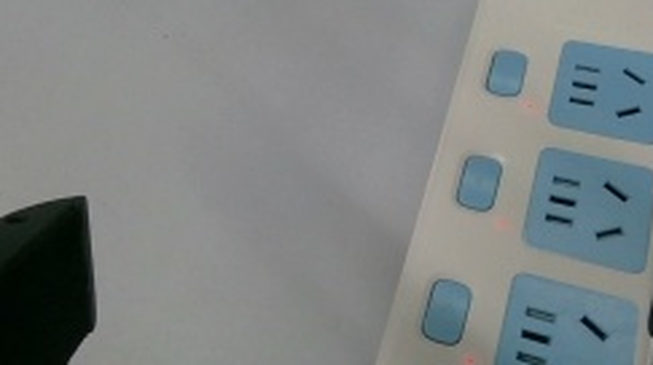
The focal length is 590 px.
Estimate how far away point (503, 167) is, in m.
0.182
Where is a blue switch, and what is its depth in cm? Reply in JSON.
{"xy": [447, 307], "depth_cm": 16.8}
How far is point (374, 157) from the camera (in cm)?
22.2
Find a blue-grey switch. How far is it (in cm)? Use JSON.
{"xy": [506, 65], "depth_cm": 19.7}
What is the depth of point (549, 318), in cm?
16.2
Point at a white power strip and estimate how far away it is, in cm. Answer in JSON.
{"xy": [514, 352], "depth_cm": 16.0}
